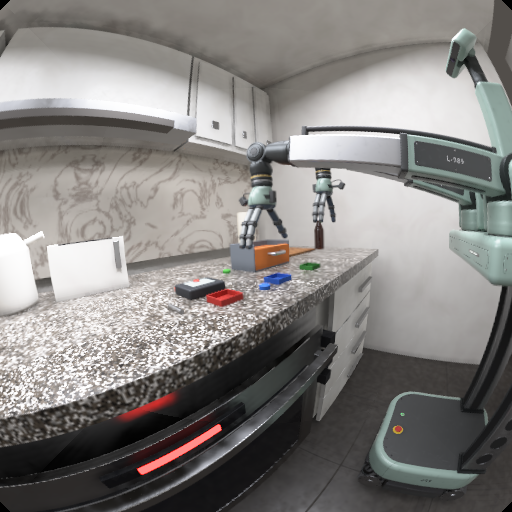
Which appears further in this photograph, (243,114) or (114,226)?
(243,114)

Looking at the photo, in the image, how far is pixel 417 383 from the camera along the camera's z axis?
3.291 feet

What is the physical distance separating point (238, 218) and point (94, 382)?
37.09 inches

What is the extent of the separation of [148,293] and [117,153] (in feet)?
3.784

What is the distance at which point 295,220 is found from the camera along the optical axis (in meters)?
1.942

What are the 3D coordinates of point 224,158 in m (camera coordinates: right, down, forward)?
(-0.284, -0.880, 1.782)

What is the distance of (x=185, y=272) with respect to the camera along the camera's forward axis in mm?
889

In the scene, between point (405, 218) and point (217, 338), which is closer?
point (217, 338)

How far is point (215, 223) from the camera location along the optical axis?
1823mm

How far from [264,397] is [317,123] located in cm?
200.2

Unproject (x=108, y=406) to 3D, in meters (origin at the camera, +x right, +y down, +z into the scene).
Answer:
(-0.185, 0.189, 0.175)

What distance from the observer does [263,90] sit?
191.0 centimetres

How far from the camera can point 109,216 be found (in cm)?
115.1

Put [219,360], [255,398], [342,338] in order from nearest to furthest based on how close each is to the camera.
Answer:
[219,360]
[255,398]
[342,338]

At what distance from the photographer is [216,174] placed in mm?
1788

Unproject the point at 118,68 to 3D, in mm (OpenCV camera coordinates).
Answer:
(-898, -1225, 798)

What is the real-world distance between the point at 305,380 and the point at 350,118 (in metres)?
1.859

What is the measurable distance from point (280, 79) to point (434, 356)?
299.0cm

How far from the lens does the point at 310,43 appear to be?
112.7cm

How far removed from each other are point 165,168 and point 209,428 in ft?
5.254

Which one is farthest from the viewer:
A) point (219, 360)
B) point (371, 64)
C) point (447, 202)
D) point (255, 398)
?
point (371, 64)

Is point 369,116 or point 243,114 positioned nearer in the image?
point 369,116

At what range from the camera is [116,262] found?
61.8 centimetres
